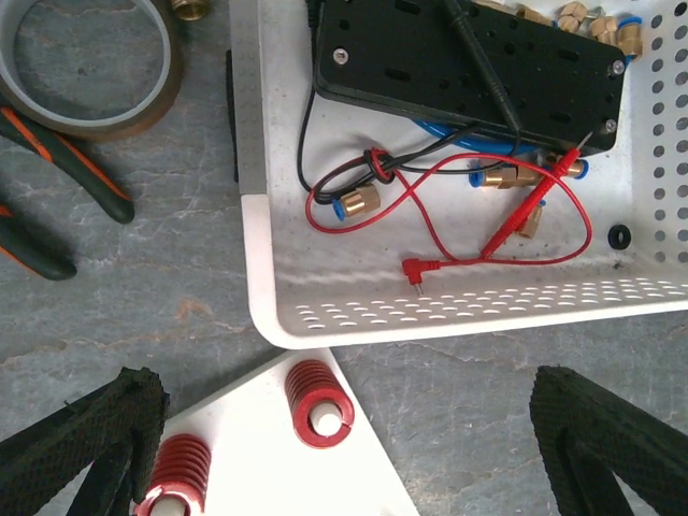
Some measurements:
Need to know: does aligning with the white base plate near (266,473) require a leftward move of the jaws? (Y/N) Y
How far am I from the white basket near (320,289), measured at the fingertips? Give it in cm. 16.9
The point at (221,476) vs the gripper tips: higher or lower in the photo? lower
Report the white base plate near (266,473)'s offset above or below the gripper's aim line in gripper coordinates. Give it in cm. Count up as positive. -14.1
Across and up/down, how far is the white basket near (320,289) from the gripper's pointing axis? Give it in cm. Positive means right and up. (-2.5, -5.1)
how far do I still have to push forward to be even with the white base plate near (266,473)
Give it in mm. 102
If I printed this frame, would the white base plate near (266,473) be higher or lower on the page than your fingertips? lower
